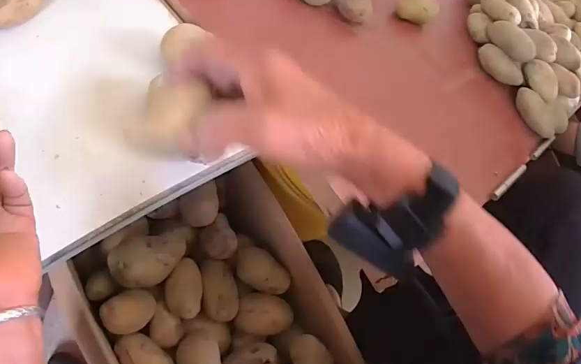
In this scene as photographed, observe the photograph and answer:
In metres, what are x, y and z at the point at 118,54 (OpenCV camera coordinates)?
(-0.174, -0.142, 0.414)

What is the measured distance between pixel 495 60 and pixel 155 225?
578 mm

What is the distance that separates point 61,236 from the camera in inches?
12.71

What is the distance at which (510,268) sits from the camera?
24.5cm

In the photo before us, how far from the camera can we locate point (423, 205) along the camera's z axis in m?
0.250

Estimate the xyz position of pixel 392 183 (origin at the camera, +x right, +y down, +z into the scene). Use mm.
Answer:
(61, 0, 252)

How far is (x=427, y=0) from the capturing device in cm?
58.2

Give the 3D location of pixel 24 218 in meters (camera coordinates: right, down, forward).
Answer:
(-0.170, 0.017, 0.238)

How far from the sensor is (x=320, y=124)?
0.800 feet

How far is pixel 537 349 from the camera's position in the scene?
0.233 m

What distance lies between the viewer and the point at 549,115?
1.914 feet

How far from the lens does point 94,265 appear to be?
534mm

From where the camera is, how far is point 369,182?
0.257 meters
